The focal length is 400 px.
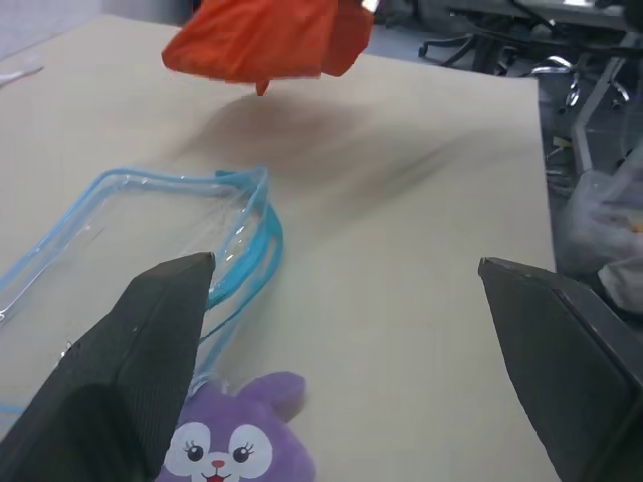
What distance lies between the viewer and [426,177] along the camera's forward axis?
423 mm

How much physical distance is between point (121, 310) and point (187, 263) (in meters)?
0.021

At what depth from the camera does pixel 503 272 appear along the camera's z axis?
0.088m

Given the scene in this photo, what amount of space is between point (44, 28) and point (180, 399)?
810 millimetres

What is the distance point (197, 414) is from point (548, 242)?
0.331 meters

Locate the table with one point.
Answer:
(422,231)

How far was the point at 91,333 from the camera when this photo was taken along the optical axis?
6.3 centimetres

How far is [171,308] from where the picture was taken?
0.239 ft

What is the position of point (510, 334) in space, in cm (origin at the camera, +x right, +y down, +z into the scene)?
(4.1, 2.0, 8.5)

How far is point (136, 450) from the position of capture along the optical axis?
0.063 m

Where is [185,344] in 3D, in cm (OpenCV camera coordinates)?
(-2.8, 2.1, 8.0)

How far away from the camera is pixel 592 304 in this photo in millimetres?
70

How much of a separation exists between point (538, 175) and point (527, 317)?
16.71 inches

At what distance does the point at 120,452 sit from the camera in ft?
0.199

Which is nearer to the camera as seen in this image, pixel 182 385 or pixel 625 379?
pixel 625 379

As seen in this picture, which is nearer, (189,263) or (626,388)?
(626,388)

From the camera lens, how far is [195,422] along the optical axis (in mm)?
214
